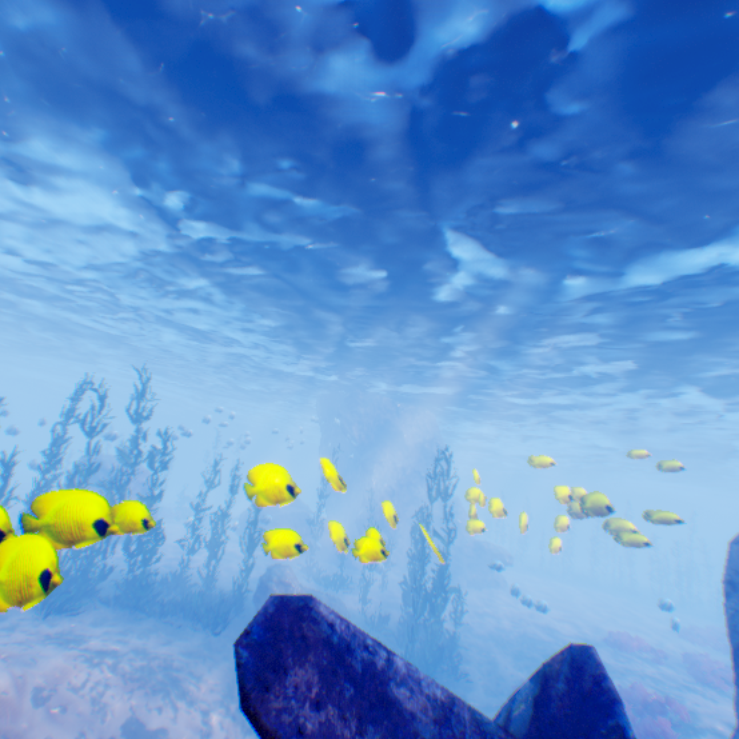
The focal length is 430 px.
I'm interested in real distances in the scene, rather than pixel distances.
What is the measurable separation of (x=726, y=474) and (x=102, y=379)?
70.4 m

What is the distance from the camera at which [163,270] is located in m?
17.9

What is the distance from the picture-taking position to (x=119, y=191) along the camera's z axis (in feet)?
42.0

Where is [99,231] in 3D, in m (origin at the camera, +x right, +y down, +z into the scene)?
(-10.04, -5.13, 15.45)

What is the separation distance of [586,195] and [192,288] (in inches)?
634

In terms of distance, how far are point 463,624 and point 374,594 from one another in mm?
4846

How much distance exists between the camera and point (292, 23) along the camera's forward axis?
7.28m

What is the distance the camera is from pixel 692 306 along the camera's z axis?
14.2 meters

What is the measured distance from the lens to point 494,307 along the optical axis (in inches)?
650

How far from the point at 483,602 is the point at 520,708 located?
24894mm

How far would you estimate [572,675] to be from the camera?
3.92m

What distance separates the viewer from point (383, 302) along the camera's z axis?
17.6 meters

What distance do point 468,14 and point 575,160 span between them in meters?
3.93

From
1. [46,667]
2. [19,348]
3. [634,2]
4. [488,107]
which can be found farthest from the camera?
[19,348]

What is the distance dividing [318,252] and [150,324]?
54.3 feet

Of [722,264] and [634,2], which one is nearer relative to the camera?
[634,2]

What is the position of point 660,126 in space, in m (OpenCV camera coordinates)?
(5.45, -4.57, 8.21)

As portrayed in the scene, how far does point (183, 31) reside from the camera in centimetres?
767

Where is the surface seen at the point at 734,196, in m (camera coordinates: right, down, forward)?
(7.93, -3.77, 9.61)

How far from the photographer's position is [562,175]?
9.71 m

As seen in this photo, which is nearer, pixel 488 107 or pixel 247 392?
pixel 488 107

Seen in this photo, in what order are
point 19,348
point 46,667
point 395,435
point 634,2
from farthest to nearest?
1. point 19,348
2. point 395,435
3. point 46,667
4. point 634,2

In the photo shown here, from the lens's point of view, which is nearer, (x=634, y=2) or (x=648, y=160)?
(x=634, y=2)
